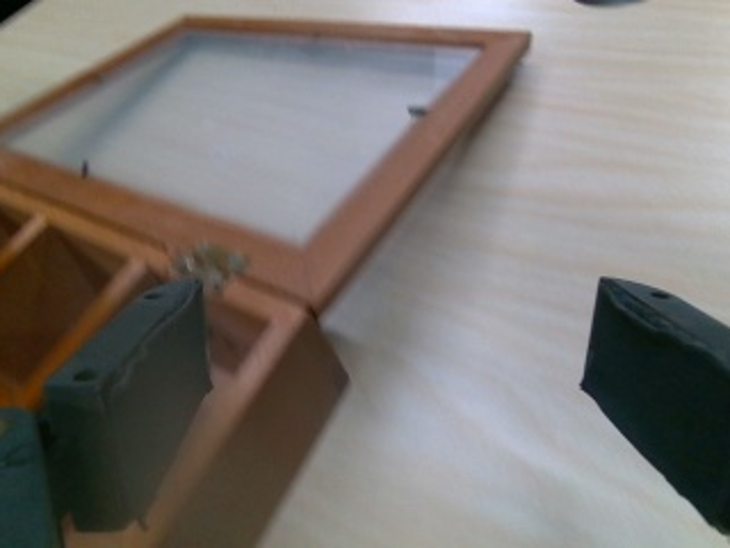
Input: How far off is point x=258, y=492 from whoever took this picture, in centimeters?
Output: 14.4 cm
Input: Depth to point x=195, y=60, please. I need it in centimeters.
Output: 34.8 cm
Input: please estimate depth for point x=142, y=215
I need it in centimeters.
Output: 18.4 cm
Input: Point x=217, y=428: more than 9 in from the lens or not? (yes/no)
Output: no
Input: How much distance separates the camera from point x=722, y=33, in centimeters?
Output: 23.9 cm
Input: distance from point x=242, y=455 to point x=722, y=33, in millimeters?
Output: 282 mm
